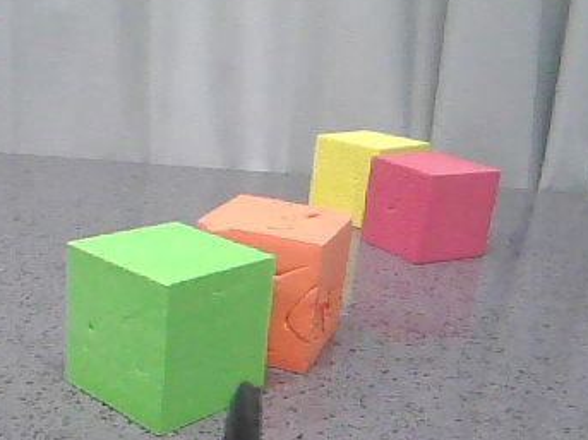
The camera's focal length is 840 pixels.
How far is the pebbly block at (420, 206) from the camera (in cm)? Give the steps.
Real size ≈ 8.2 cm
Edge pixels: (367, 197), (491, 218)
Size in the image = √((491 - 367)² + (218 - 197)²) = 126 px
Distance from the camera = focal length × real size / size in the image = 840 × 8.2 / 126 = 54.7 cm
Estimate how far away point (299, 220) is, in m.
0.39
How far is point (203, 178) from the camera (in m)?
0.73
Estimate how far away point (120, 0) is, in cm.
73.2
